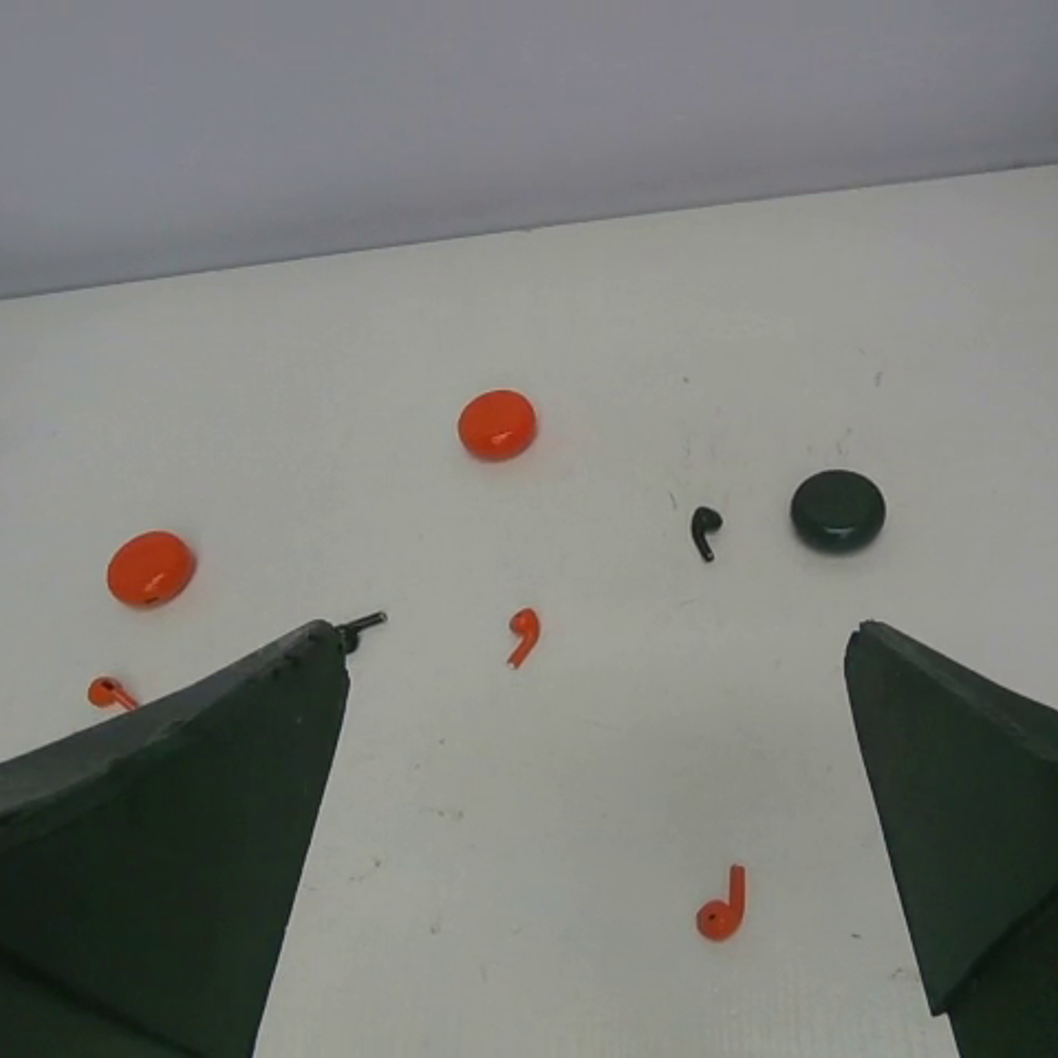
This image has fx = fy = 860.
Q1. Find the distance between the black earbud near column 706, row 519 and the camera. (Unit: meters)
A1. 0.471 metres.

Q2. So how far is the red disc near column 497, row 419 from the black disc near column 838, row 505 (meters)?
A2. 0.212 metres.

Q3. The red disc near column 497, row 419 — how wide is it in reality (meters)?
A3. 0.049 metres.

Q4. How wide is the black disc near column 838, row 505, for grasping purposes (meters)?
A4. 0.048 metres.

